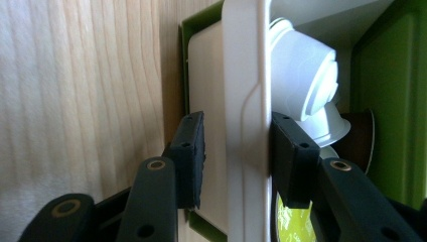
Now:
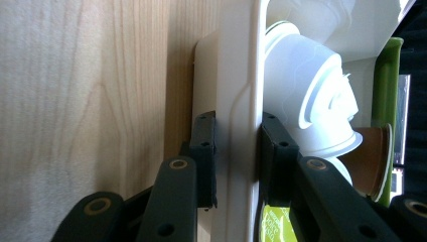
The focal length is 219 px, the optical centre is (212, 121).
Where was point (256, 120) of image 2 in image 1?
moved
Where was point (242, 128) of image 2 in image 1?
moved
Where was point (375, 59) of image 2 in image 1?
[390, 8]
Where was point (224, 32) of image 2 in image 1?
moved
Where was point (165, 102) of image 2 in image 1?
moved
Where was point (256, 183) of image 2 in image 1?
moved
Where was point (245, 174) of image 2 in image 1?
moved
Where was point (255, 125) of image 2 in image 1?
moved
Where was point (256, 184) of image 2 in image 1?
moved
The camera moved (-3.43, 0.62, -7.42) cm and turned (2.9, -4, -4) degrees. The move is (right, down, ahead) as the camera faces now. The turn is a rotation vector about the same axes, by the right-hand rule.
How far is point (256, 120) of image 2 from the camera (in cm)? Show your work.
In image 1: it moved, so can't triangulate
Depth ≈ 7.6 cm
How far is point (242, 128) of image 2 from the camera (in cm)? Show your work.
In image 1: it moved, so can't triangulate
Depth ≈ 7.8 cm
